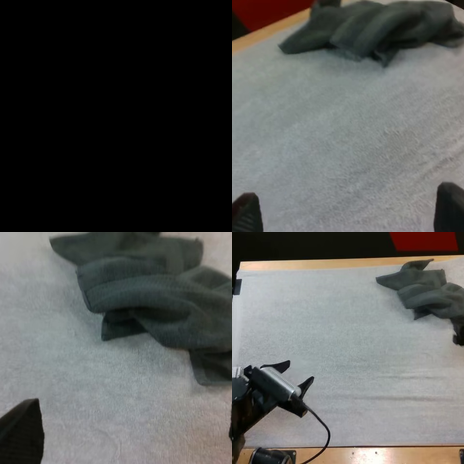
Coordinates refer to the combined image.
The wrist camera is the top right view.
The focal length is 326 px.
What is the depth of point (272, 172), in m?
0.432
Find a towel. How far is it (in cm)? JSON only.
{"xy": [375, 26], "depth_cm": 56.4}
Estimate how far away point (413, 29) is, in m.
0.595
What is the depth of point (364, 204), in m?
0.392
